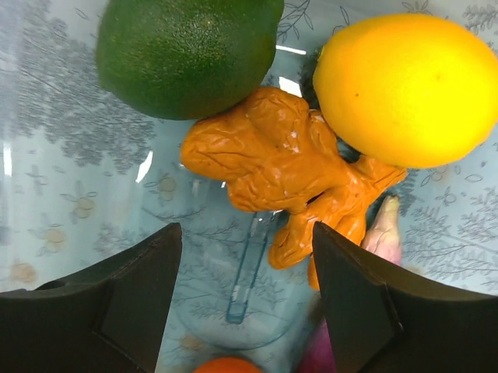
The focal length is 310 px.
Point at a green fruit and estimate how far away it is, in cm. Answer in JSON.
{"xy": [179, 58], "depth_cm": 12.0}
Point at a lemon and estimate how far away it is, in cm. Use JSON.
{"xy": [405, 83], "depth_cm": 12.3}
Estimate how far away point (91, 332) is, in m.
0.07
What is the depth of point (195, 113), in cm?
14.3
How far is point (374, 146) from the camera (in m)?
0.14
